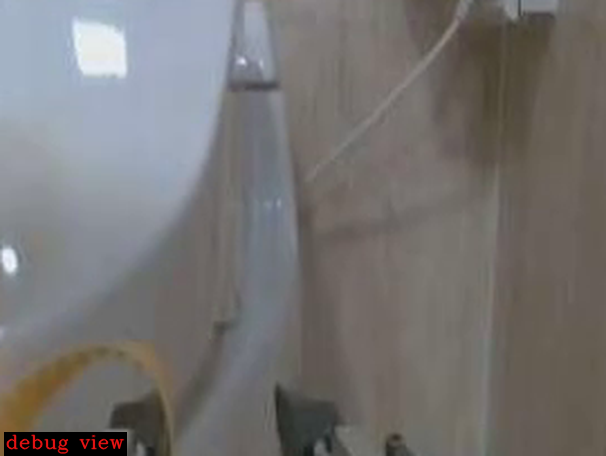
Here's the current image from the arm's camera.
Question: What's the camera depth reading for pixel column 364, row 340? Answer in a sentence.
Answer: From the viewpoint of this photo, pixel column 364, row 340 is 75.1 centimeters away.

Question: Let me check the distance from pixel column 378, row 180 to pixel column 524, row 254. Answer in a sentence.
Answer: The Euclidean distance from pixel column 378, row 180 to pixel column 524, row 254 measures 15.1 centimeters.

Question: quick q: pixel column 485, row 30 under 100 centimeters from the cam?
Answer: Yes

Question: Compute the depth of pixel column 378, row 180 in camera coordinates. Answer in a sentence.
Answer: The image puts pixel column 378, row 180 at a depth of 74.5 centimeters.

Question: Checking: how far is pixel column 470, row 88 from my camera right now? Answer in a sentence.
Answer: Along the camera's viewing axis, pixel column 470, row 88 is 75.1 centimeters out.

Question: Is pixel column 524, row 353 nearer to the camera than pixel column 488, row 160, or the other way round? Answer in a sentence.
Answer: Out of pixel column 488, row 160 and pixel column 524, row 353, closest to the camera is pixel column 524, row 353.

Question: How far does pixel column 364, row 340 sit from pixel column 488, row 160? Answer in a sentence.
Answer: As the crow flies, pixel column 488, row 160 to pixel column 364, row 340 is 18.0 centimeters.

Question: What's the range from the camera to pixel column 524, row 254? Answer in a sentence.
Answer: The range from the camera to pixel column 524, row 254 is 66.2 centimeters.

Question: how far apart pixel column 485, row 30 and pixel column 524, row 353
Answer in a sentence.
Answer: The 3D distance between pixel column 485, row 30 and pixel column 524, row 353 comes to 24.7 centimeters.

